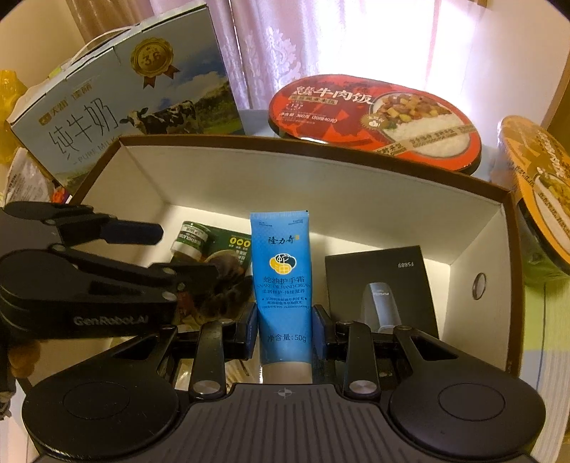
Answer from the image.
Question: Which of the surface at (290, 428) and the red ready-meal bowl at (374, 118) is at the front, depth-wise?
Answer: the surface at (290, 428)

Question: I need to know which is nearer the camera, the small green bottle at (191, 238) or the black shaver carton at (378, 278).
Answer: the black shaver carton

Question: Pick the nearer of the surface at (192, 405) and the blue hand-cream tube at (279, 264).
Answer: the surface at (192, 405)

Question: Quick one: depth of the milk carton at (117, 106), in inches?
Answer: 8.9 inches

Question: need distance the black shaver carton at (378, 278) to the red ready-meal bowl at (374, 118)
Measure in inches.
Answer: 5.2 inches

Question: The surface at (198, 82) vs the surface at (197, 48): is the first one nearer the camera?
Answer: no

